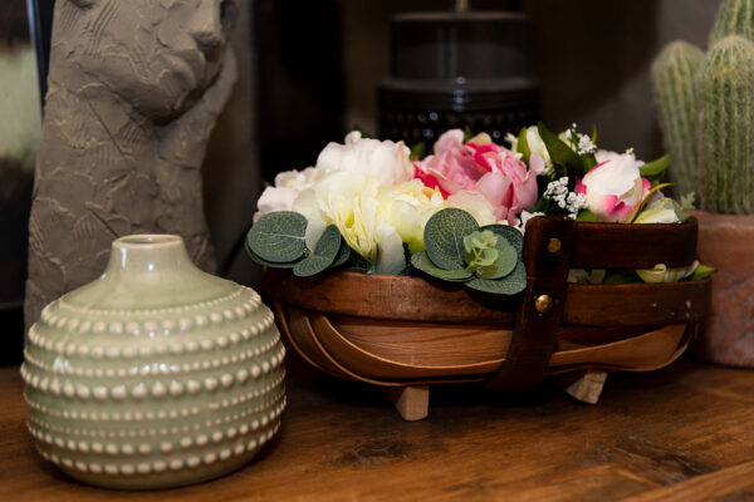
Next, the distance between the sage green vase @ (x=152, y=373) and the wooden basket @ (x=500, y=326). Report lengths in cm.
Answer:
approx. 21.1 centimetres
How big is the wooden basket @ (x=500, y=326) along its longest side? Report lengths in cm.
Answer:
approx. 25.0 centimetres
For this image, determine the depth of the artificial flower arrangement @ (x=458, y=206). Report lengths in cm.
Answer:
approx. 76.6 centimetres
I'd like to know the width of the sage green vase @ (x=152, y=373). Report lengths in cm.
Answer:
approx. 13.6 centimetres
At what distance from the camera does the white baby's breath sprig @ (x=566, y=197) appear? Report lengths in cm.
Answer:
approx. 77.0 centimetres
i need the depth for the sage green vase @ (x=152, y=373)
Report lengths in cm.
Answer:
approx. 67.1 centimetres
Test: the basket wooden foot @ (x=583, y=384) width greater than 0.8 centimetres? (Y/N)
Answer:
Y
